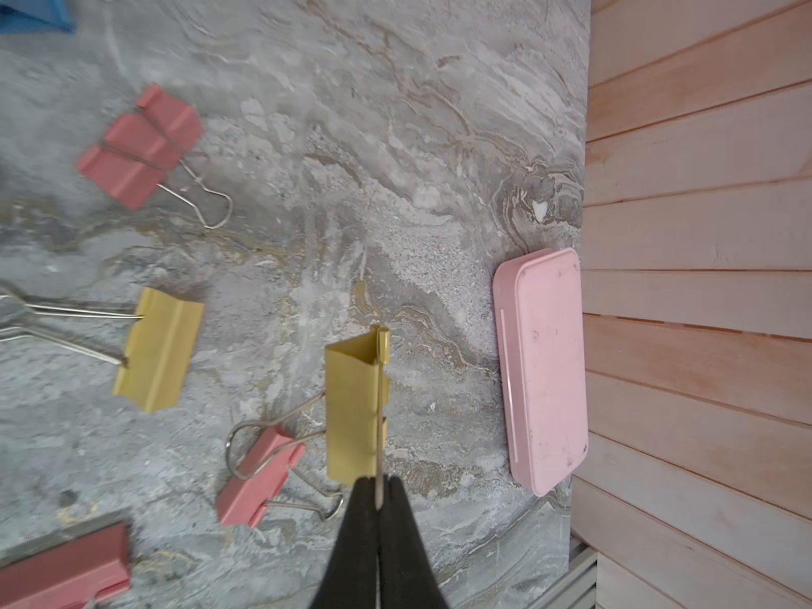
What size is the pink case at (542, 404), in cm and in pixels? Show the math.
True span ≈ 20.6 cm
Opposite edges: (535, 252), (547, 493)
Span in the image = √((547 − 535)² + (493 − 252)²) = 241 px
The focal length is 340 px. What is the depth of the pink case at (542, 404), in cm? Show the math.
Distance = focal length × true span ÷ span in the image = 340 × 20.6 ÷ 241 = 29.1 cm
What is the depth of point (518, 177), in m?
0.300
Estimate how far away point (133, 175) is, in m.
0.152
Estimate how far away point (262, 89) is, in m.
0.190
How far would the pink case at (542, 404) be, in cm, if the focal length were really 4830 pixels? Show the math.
Distance = focal length × true span ÷ span in the image = 4830 × 20.6 ÷ 241 = 412.9 cm
